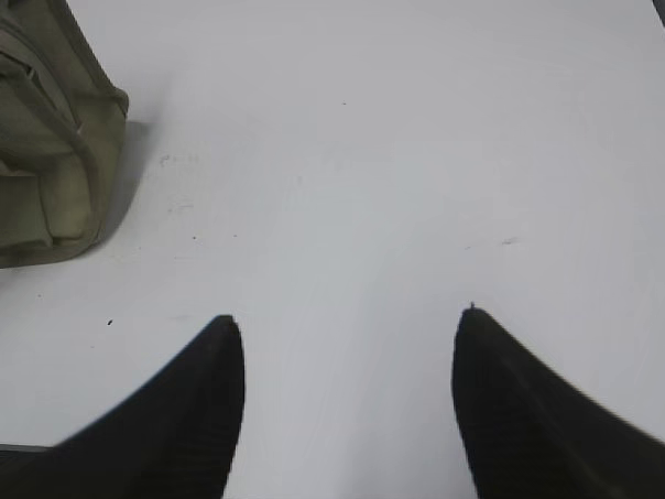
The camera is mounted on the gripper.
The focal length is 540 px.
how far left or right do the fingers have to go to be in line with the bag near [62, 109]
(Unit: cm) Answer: left by 17.9 centimeters
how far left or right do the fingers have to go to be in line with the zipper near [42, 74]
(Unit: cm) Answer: left by 18.0 centimeters
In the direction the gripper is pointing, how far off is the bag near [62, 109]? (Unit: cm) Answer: 25.9 centimeters
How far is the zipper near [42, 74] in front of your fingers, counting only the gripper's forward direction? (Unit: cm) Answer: 24.6 centimeters
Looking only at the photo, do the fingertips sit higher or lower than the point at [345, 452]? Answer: higher
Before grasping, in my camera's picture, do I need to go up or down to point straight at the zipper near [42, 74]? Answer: up
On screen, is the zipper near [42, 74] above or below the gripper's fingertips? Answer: above
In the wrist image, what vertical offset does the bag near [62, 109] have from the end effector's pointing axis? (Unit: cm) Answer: up by 0.8 centimeters
